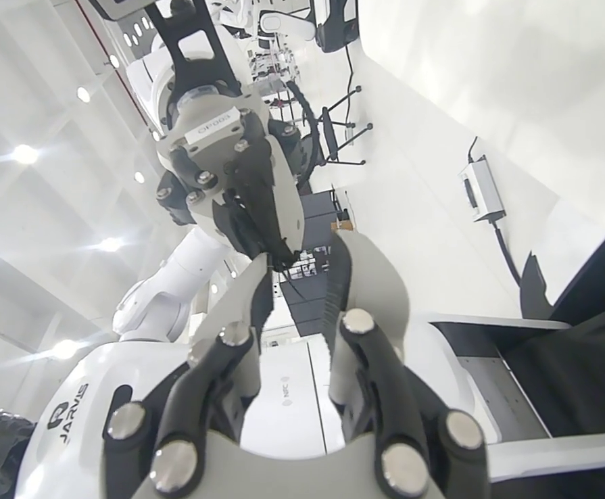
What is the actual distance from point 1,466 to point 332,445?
0.501 metres

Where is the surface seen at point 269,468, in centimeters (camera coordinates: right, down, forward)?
(-0.7, 4.3, 5.8)

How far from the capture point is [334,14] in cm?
250.6

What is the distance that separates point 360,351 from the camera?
0.256 ft

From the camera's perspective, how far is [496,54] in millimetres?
246

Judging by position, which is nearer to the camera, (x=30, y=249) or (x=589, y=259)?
(x=589, y=259)

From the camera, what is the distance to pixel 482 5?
0.251 m

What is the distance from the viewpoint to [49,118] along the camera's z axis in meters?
4.442

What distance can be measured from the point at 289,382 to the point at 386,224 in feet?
9.076

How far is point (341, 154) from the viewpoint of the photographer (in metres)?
4.031

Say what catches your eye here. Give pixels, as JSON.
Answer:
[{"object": "thin dark strand", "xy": [292, 279]}]

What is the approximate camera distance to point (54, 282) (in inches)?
164.20

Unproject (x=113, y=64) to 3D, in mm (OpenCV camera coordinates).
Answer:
(-3523, -3423, 5513)

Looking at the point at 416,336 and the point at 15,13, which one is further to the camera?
the point at 15,13

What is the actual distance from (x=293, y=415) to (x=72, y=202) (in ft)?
18.299

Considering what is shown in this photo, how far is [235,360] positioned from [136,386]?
438mm

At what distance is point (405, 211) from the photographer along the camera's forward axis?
2.473 m

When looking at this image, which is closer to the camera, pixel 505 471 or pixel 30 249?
pixel 505 471
